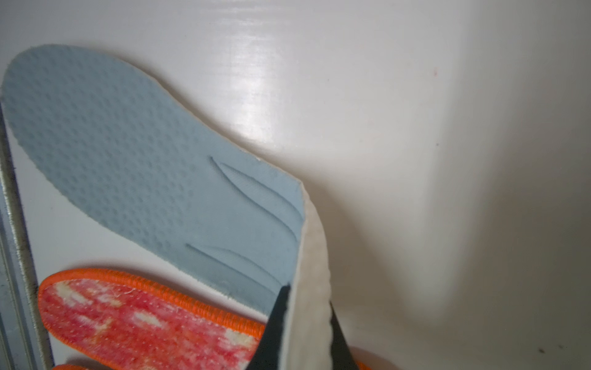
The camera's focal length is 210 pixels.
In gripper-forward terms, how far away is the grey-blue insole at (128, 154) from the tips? 34 mm
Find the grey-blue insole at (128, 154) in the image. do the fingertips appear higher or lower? lower
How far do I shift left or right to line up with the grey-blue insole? left: 86 mm
